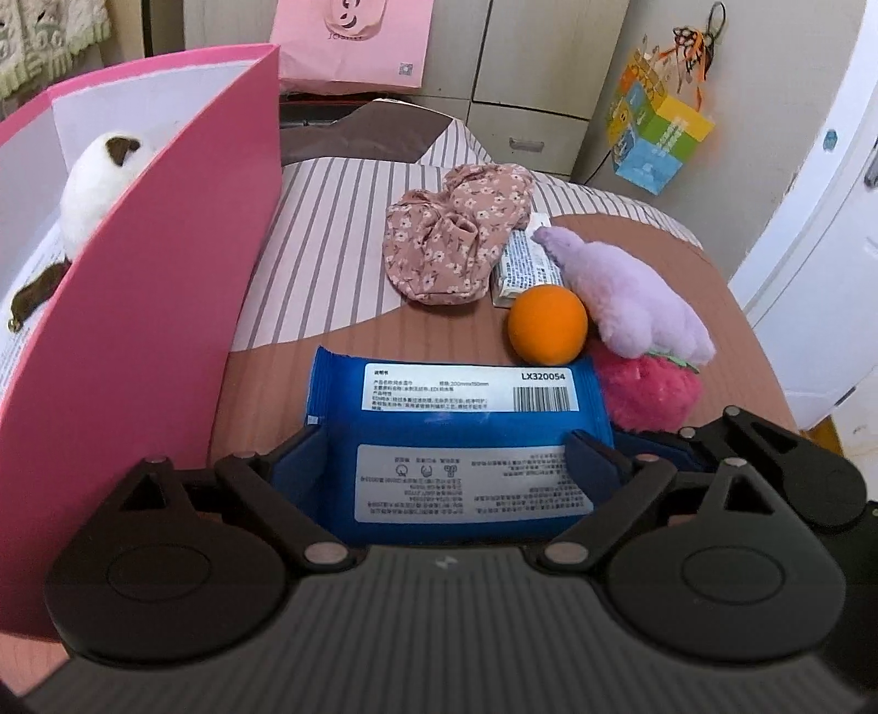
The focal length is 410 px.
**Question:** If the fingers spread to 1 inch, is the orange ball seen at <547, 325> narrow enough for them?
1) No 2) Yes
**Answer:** 1

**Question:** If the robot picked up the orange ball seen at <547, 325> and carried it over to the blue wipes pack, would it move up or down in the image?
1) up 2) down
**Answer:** 2

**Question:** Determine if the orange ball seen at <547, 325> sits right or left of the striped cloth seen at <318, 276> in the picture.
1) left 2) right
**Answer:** 2

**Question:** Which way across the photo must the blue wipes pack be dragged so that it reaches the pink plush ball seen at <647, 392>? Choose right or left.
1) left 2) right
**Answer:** 2

